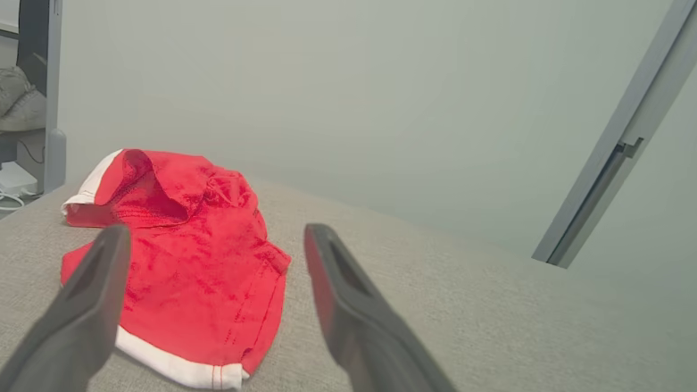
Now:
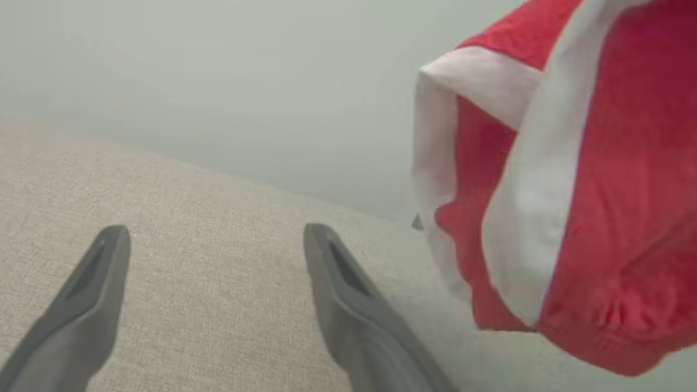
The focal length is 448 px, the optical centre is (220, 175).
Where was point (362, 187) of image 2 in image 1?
[476, 226]
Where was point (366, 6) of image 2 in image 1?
[475, 58]
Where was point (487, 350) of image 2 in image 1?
[602, 352]
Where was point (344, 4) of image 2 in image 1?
[454, 56]
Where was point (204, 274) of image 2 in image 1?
hidden
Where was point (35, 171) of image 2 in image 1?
hidden
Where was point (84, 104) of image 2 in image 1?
[217, 148]
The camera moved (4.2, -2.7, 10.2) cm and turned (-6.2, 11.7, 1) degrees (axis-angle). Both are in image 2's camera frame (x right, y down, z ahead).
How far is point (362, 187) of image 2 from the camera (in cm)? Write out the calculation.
In image 1: (476, 226)
Lens distortion: small
Without the rotation = (476, 226) rotated by (6.2, -11.7, -1) degrees = (365, 172)
Shift in y = 172 - 187 = -15 px
Pixels from centre = 172 - 175 = -3 px
Depth = (focal length · move down - pixels from centre · move ahead) / shift = (448 · (-2.7) - (-3) · 10.2) / (-15) = (-1209.6 - (-30.6)) / (-15) = -1179 / (-15) = 78.6 cm
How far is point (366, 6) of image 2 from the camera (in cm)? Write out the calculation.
In image 1: (475, 58)
Lens distortion: small
Without the rotation = (475, 58) rotated by (6.2, -11.7, -1) degrees = (369, 14)
Shift in y = 14 - 6 = 8 px, too small to triangulate
Depth by eye ≈ 64.6 cm
